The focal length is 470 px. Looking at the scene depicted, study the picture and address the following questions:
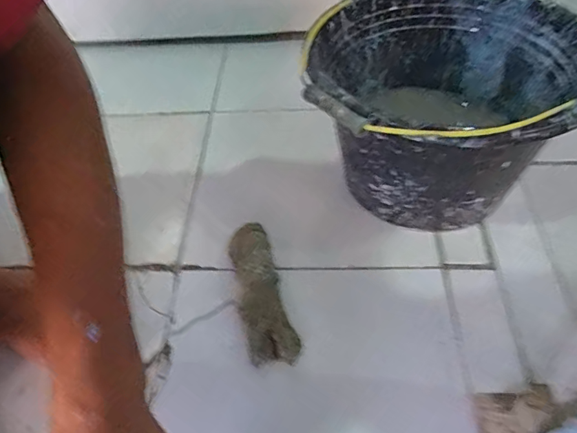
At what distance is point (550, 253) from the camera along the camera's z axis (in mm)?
514

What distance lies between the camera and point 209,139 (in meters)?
0.707

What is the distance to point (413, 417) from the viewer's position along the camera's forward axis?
0.417m

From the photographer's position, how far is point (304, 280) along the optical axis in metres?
0.516

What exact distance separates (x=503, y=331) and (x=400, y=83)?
0.341 metres

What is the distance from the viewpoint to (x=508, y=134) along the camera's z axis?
390 mm

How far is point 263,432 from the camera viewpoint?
42.0 cm

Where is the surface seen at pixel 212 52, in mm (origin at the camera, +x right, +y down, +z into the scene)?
(-140, -300, 867)

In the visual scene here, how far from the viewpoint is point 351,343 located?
468mm

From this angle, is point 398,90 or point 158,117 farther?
point 158,117

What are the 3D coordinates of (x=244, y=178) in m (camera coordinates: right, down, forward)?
(-0.061, -0.052, 0.647)

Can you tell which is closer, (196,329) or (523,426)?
(523,426)

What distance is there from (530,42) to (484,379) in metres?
0.381

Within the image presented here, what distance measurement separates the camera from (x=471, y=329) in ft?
1.530

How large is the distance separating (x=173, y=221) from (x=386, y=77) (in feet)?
1.104

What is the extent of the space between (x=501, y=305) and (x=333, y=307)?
17.5cm

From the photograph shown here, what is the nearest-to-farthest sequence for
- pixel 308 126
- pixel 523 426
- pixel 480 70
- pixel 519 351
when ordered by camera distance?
pixel 523 426 → pixel 519 351 → pixel 480 70 → pixel 308 126

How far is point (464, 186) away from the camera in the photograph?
0.473 meters

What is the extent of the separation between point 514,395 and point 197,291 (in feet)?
1.093

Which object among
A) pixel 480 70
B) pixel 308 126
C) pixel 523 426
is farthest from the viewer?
pixel 308 126

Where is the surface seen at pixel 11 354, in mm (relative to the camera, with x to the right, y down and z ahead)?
(-275, 138, 458)

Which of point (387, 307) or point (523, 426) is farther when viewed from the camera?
point (387, 307)

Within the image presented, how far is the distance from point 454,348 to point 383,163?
0.646 ft
